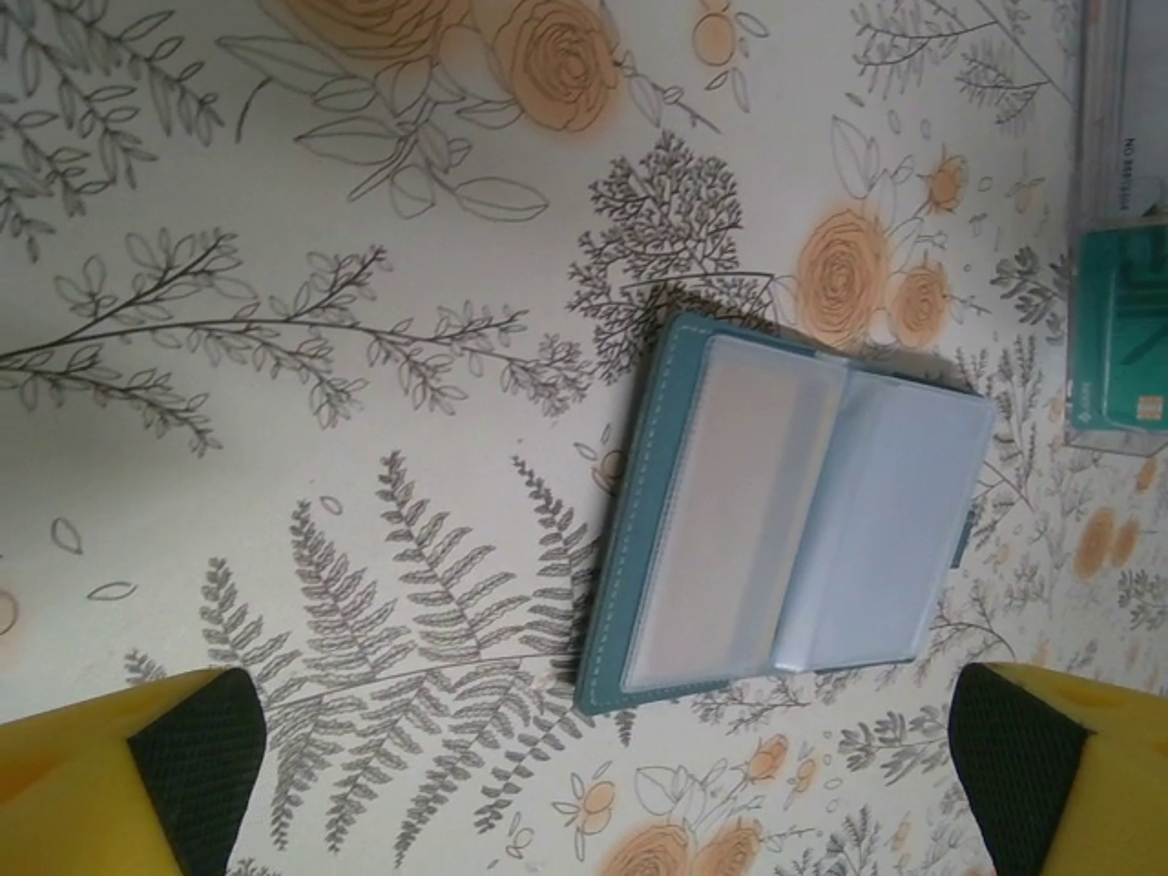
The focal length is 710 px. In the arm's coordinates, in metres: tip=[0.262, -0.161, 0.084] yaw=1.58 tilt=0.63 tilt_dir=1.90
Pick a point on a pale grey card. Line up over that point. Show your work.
Pale grey card: pixel (1121, 112)
Where the gripper would land: (409, 532)
Gap right in the picture ≈ 0.261 m
Gap up in the picture ≈ 0.101 m
Picture right, in the arm's axes = (cos(yaw), sin(yaw)) = (cos(1.58), sin(1.58)) = (-0.009, 1.000)
Picture up, in the arm's axes = (-sin(yaw), cos(yaw)) = (-1.000, -0.009)
Move = gap right · picture right + gap up · picture up = 0.261 · (-0.009, 1.000) + 0.101 · (-1.000, -0.009) = (-0.103, 0.260) m
Goal = tip + move = (0.262, -0.161) + (-0.103, 0.260) = (0.159, 0.099) m
Distance to move = √((-0.103)² + 0.260²) = 0.280 m
Lined up before the move (within 0.02 m)? 0.280 ≥ 0.02, so no
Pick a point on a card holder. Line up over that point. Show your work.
Card holder: pixel (785, 510)
Where the gripper would land: (409, 532)
Gap right in the picture ≈ 0.105 m
Gap up in the picture ≈ -0.015 m, after correcting for the viewing angle (in raw pixels, the point is above the landing spot)
Picture right, in the arm's axes = (cos(yaw), sin(yaw)) = (cos(1.58), sin(1.58)) = (-0.009, 1.000)
Picture up, in the arm's axes = (-sin(yaw), cos(yaw)) = (-1.000, -0.009)
Move = gap right · picture right + gap up · picture up = 0.105 · (-0.009, 1.000) + (-0.015) · (-1.000, -0.009) = (0.014, 0.105) m
Goal = tip + move = (0.262, -0.161) + (0.014, 0.105) = (0.276, -0.056) m
Distance to move = √(0.014² + 0.105²) = 0.106 m
Lined up before the move (within 0.02 m)? 0.106 ≥ 0.02, so no
